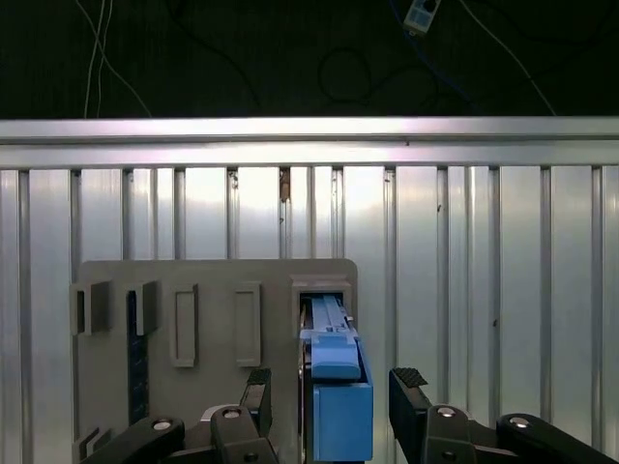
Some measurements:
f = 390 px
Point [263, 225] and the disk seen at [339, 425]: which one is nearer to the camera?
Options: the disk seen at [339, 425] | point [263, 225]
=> the disk seen at [339, 425]
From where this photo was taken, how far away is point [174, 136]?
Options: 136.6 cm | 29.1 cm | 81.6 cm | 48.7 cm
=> 29.1 cm
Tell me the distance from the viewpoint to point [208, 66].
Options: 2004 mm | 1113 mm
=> 1113 mm
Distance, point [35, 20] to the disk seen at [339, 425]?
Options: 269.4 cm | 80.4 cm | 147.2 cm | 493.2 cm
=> 147.2 cm
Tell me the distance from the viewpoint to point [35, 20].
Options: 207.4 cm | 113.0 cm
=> 113.0 cm
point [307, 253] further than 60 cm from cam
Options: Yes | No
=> No
